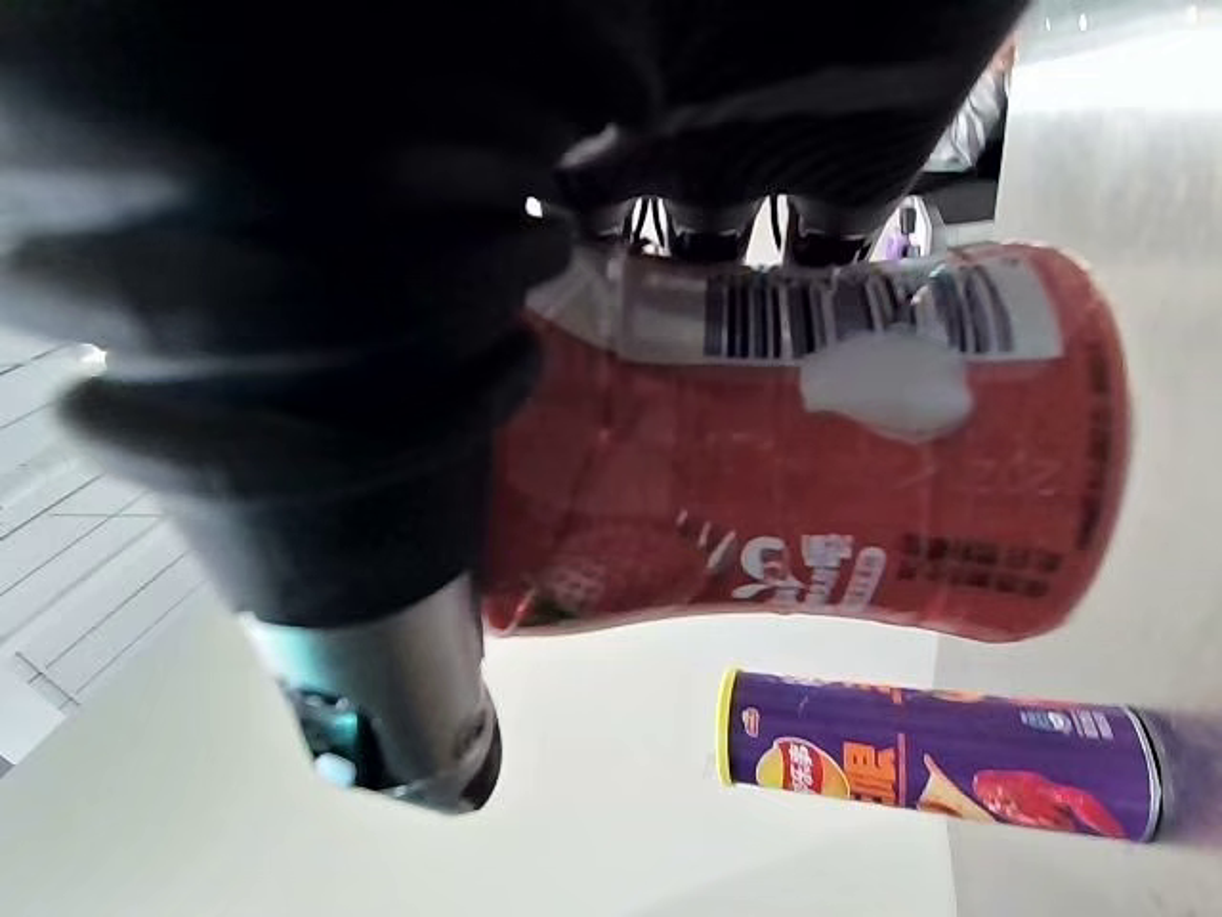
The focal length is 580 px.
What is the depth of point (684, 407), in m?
0.087
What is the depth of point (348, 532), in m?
0.062
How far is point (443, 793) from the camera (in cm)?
9.1
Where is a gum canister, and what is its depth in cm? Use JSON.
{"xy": [821, 459], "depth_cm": 8.5}
